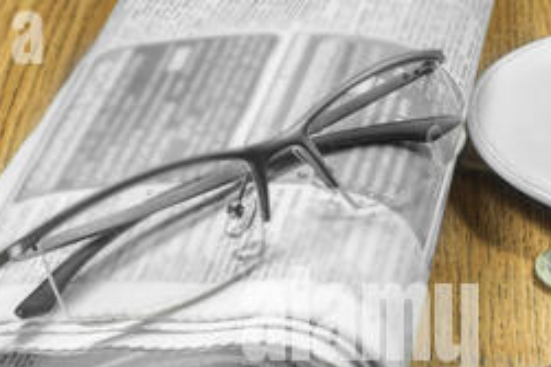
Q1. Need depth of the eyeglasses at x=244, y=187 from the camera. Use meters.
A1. 0.445

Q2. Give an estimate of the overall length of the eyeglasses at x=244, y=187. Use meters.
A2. 0.127

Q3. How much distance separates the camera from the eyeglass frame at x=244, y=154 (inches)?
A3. 17.4

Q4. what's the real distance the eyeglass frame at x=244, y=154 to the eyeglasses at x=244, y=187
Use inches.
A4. 0.3

